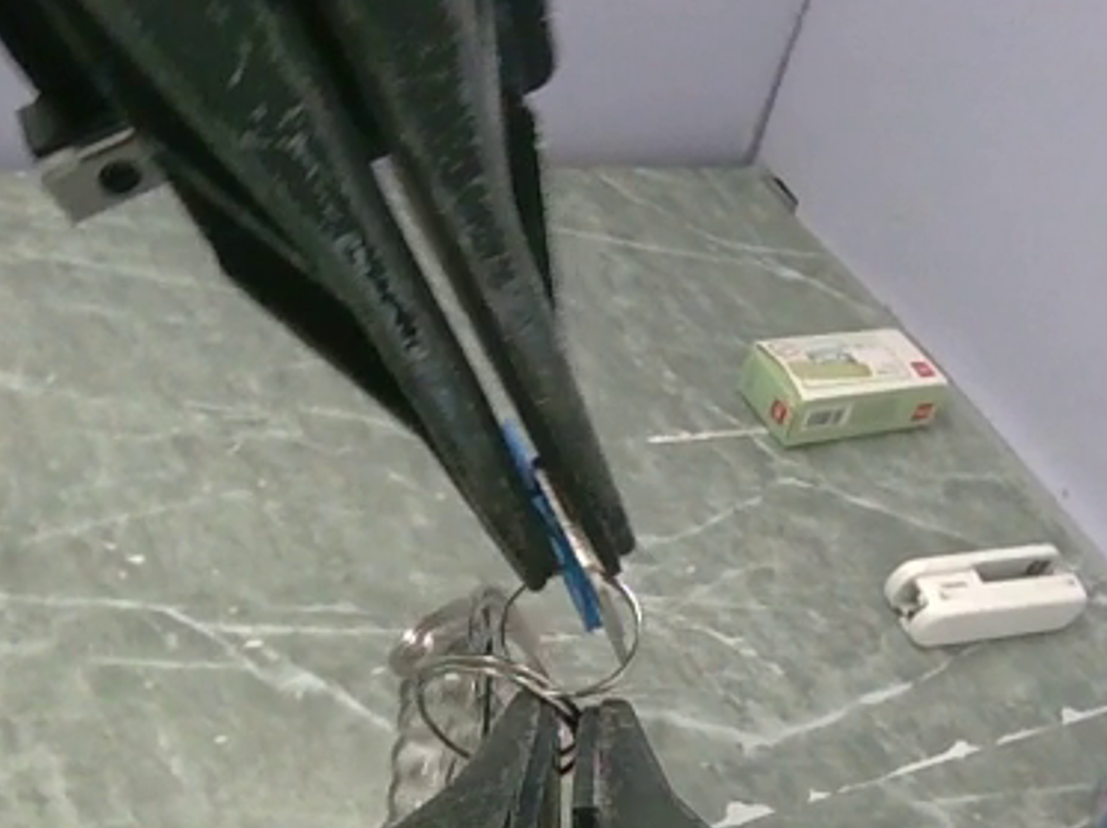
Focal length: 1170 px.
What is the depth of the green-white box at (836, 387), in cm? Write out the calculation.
Real size ≈ 12.1 cm
Edge pixels: (743, 396), (944, 377)
Size in pixels = √((944 - 743)² + (396 - 377)²) = 202 px
Distance = focal length × real size / size in pixels = 1170 × 12.1 / 202 = 70.1 cm
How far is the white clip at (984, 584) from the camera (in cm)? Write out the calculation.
Real size ≈ 4.4 cm
Edge pixels: (980, 553), (991, 639)
Size in pixels = √((991 - 980)² + (639 - 553)²) = 87 px
Distance = focal length × real size / size in pixels = 1170 × 4.4 / 87 = 59.2 cm
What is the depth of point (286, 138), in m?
0.121
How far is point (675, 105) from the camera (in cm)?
85.9
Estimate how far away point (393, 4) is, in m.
0.119
